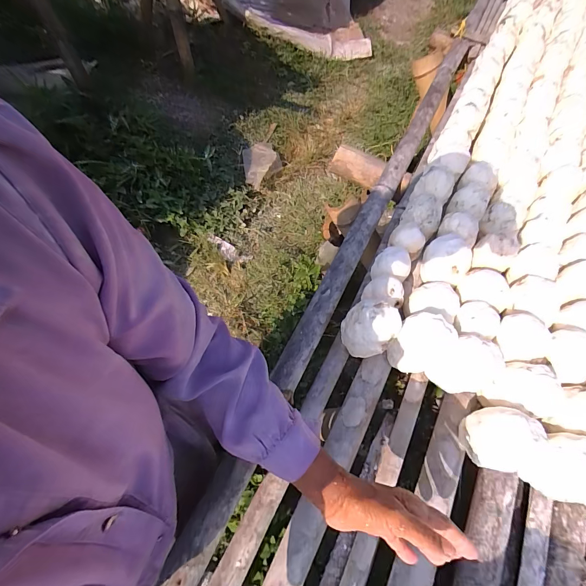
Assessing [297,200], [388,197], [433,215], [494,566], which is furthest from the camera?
[297,200]

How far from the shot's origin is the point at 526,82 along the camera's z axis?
79.4 centimetres

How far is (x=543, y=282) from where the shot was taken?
553mm

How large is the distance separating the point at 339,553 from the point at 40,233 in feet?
1.659

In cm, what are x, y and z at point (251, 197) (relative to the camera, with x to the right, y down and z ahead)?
(-19.3, -43.7, 149.1)

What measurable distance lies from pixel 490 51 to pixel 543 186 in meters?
0.446

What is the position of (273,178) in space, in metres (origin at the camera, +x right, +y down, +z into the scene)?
(-0.094, -0.545, 1.541)

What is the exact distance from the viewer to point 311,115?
1.624m

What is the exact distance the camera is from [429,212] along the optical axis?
602 millimetres

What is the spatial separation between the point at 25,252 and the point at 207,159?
1.364 meters

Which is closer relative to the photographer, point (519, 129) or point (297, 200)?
point (519, 129)

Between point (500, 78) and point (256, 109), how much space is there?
43.89 inches

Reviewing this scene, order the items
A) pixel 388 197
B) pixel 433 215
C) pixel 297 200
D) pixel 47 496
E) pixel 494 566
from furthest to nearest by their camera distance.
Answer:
1. pixel 297 200
2. pixel 388 197
3. pixel 433 215
4. pixel 494 566
5. pixel 47 496

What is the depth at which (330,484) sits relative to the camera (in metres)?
0.331

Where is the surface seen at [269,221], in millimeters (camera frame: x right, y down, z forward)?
(-108, -330, 1492)

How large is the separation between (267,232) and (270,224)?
47 mm

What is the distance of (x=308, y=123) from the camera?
1.653 meters

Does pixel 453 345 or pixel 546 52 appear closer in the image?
pixel 453 345

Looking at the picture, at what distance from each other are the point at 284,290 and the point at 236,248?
29.6 centimetres

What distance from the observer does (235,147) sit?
1541 millimetres

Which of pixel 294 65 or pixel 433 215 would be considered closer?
pixel 433 215

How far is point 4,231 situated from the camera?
0.507 ft

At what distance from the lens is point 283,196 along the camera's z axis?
154.2cm
